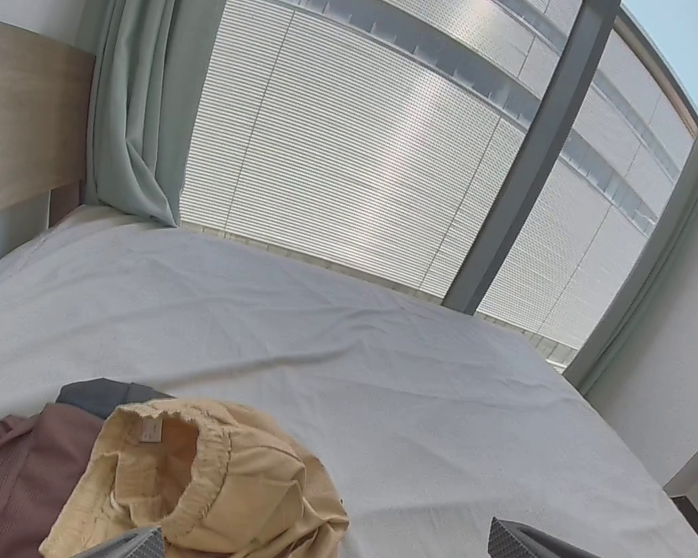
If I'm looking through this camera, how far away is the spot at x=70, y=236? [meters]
around 0.739m
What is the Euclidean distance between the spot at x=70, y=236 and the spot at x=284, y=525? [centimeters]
around 87.5cm
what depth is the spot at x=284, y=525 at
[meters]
around 0.268m
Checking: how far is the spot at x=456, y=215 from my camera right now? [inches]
around 60.2in
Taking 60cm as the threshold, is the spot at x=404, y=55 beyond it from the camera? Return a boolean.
true
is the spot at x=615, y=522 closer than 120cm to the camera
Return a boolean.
true
